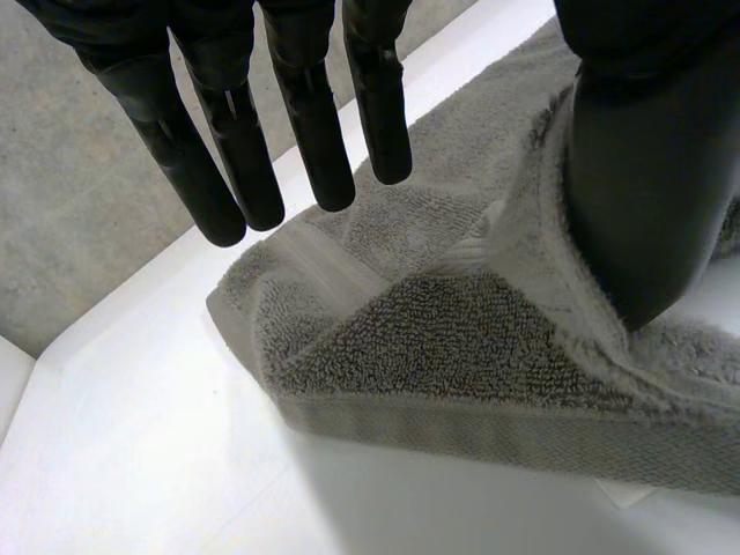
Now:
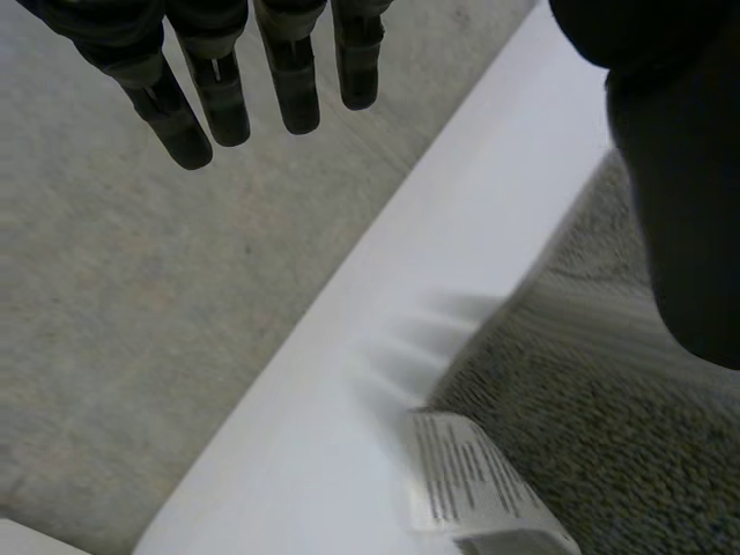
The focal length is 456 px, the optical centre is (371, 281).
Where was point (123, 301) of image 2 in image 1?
[73, 146]
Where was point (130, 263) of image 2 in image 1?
[85, 116]
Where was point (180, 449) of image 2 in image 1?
[99, 280]
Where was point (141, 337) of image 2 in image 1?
[83, 180]
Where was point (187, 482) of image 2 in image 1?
[101, 305]
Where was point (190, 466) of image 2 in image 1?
[104, 295]
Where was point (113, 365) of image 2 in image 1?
[55, 198]
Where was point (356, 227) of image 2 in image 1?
[284, 141]
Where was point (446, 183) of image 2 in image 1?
[356, 124]
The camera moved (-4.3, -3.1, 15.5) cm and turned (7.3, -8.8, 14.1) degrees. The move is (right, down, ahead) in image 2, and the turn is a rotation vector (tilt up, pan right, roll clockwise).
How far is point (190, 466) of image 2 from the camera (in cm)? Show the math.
In image 1: (104, 295)
Lens distortion: small
Corrected for the turn = (104, 295) rotated by (-7.3, 8.8, -14.1) degrees = (204, 403)
Shift in y = 403 - 466 = -63 px
Pixels from centre = 403 - 281 = 122 px
Depth = (focal length * move down - pixels from centre * move ahead) / shift = (456 * (-3.1) - 122 * 15.5) / (-63) = (-1413.6 - 1891) / (-63) = -3304.6 / (-63) = 52.5 cm
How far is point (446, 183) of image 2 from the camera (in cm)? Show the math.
In image 1: (356, 124)
Lens distortion: small
Corrected for the turn = (356, 124) rotated by (-7.3, 8.8, -14.1) degrees = (395, 186)
Shift in x = 395 - 446 = -51 px
Pixels from centre = 395 - 371 = 24 px
Depth = (focal length * move right - pixels from centre * move ahead) / shift = (456 * (-4.3) - 24 * 15.5) / (-51) = (-1960.8 - 372) / (-51) = -2332.8 / (-51) = 45.7 cm
